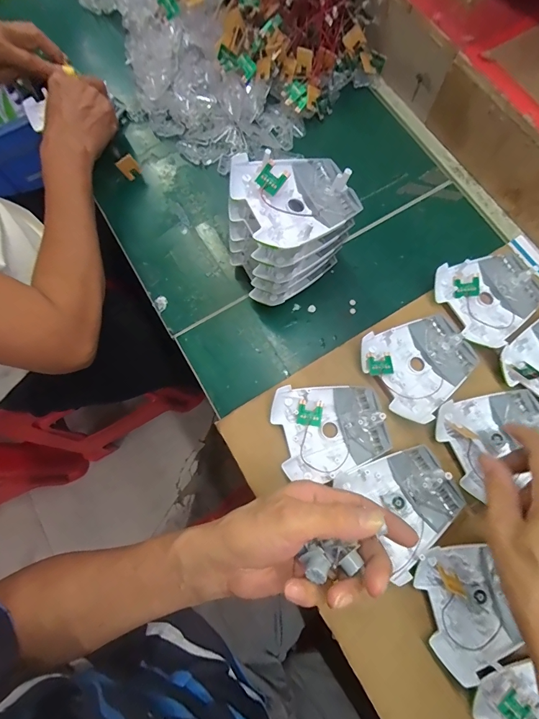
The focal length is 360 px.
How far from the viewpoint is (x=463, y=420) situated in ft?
1.205

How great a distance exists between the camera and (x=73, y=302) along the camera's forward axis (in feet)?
1.131

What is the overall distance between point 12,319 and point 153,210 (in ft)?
0.753

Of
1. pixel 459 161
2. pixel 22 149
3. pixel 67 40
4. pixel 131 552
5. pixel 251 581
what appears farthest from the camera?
pixel 67 40

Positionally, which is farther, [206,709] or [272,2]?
[272,2]

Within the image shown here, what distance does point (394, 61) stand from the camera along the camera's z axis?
47.3 cm

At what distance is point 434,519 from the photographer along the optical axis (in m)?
0.341

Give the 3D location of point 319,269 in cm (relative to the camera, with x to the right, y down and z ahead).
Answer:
(5.6, -10.0, 40.2)

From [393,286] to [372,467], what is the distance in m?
0.209

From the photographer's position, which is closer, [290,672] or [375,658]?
[375,658]

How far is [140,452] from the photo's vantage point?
1106 millimetres

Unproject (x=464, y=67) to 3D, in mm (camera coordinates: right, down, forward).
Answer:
(213, -319, 395)

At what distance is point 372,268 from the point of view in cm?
43.1

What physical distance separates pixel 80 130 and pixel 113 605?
462 millimetres

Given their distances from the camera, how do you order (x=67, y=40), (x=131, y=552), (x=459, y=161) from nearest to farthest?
(x=131, y=552) → (x=459, y=161) → (x=67, y=40)

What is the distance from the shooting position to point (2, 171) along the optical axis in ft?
1.938

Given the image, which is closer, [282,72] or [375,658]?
[375,658]

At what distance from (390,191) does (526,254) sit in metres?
0.179

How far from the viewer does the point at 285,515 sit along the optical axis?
25.3cm

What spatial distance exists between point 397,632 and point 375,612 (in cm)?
2.5

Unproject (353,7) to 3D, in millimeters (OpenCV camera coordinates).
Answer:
(101, -421, 432)

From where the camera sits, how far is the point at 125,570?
0.289 meters

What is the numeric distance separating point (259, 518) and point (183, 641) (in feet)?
0.853
